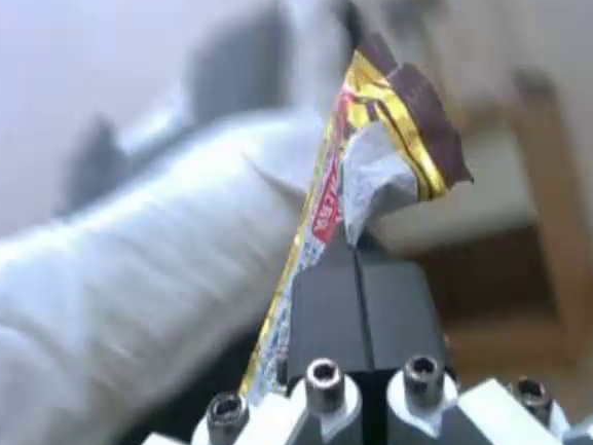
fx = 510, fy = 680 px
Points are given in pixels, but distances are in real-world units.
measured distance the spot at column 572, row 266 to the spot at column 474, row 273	1 foot
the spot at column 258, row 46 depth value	5 feet
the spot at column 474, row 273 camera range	4 feet
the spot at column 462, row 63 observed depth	4 feet
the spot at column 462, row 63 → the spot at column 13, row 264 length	4 feet
